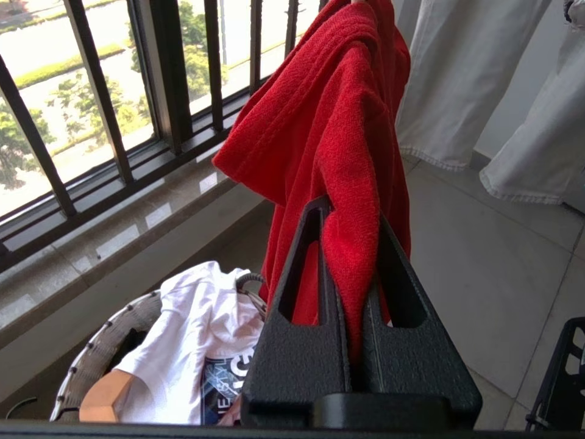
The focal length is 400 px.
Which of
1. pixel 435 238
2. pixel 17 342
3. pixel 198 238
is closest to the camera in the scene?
pixel 17 342

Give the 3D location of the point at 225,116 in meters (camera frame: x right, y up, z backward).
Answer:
(-0.172, 0.265, -1.025)

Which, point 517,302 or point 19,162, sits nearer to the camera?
point 19,162

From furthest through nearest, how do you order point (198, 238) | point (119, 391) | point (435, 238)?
point (435, 238), point (198, 238), point (119, 391)

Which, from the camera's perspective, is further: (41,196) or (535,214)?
(535,214)

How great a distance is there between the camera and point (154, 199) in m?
0.896

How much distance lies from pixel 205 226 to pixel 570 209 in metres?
1.316

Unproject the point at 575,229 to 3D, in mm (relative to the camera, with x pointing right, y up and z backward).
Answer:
(1001, -35, -1350)

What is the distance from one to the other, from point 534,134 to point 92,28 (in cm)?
79.8

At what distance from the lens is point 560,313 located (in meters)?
1.120

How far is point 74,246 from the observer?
0.793m

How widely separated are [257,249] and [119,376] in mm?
629

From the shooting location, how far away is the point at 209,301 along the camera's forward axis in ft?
2.130

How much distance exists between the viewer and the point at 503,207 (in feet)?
4.577

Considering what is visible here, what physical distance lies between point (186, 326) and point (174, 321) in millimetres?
20

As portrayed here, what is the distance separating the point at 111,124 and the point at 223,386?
50.3 centimetres

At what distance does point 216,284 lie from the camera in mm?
662

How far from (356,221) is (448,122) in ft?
2.587

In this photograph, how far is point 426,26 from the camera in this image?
2.303 feet

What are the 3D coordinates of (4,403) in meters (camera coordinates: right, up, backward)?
(-0.568, -0.363, -0.787)

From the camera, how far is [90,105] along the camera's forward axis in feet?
2.460

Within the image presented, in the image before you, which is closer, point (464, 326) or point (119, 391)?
point (119, 391)

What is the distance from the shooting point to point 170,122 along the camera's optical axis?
33.46 inches
